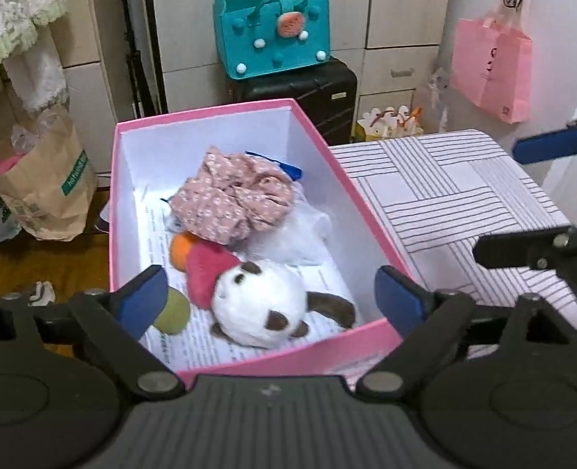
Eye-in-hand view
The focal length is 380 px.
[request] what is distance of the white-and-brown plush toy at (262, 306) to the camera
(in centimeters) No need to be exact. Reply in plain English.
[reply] 28 cm from the camera.
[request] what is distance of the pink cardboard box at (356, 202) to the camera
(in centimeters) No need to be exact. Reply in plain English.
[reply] 32 cm from the camera.
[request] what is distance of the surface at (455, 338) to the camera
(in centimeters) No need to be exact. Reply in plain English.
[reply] 8 cm from the camera.
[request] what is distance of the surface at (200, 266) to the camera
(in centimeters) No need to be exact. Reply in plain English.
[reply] 33 cm from the camera.
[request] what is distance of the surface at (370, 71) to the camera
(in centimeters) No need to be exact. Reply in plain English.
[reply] 123 cm from the camera.
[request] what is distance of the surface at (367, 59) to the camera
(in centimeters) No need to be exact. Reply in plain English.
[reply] 120 cm from the camera.
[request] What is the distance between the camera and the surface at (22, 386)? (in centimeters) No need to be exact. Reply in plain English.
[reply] Maybe 5 cm.
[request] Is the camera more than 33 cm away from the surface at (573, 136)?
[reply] No.
